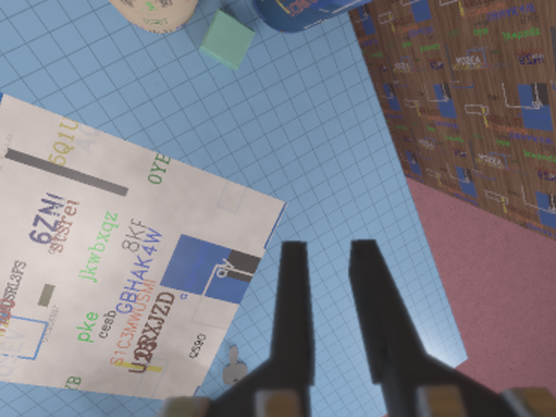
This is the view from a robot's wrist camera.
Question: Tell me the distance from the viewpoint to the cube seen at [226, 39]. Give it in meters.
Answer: 0.209 m

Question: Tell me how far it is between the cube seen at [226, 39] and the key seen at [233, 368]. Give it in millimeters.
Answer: 276 mm

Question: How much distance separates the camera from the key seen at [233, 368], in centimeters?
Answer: 32.4 cm

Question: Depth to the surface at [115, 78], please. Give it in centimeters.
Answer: 22.5 cm

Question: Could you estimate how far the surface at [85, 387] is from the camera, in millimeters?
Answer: 297 mm

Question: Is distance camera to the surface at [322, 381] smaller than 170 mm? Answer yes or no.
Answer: No

